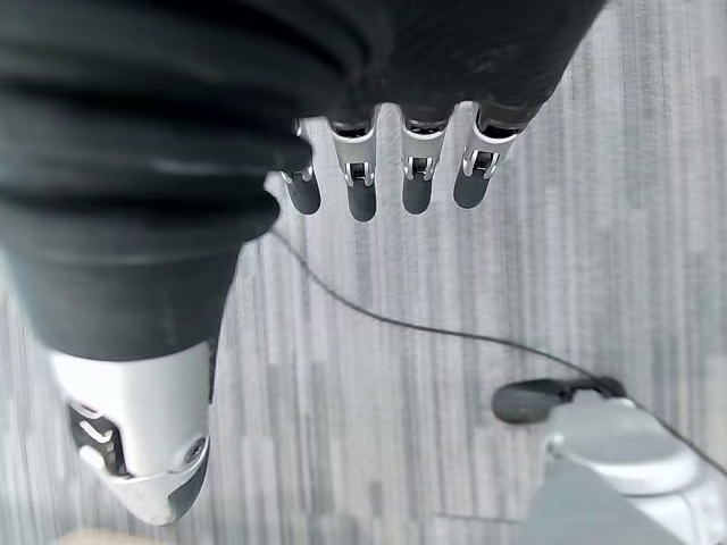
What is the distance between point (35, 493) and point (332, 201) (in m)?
1.04

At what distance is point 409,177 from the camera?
7.31 inches

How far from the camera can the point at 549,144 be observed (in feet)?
1.79

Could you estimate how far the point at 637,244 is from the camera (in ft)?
1.71

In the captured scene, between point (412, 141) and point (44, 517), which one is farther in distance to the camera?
point (44, 517)

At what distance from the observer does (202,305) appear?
0.06 metres

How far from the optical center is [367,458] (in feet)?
2.09

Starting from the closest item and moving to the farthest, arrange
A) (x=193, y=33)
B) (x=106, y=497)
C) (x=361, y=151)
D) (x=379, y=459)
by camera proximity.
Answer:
(x=193, y=33), (x=361, y=151), (x=379, y=459), (x=106, y=497)

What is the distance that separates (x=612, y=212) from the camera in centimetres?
52.7

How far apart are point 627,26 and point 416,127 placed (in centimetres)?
62.3

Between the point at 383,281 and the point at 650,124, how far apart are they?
44.5 cm

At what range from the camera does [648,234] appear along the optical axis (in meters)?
0.52

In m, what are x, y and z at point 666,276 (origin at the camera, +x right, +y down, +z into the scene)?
(0.463, -0.020, 0.516)

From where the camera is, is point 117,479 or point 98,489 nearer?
point 117,479

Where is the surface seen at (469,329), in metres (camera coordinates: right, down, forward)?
(0.203, 0.064, 0.583)

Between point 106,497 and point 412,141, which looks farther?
point 106,497

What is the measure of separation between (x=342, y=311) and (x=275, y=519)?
0.42 meters

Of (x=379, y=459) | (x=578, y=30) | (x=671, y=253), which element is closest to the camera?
(x=578, y=30)

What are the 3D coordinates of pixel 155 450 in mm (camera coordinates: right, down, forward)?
(-36, 30, 68)

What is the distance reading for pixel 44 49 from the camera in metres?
0.04

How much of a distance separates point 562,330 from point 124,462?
2.002ft

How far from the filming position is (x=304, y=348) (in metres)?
0.67

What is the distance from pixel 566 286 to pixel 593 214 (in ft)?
0.37
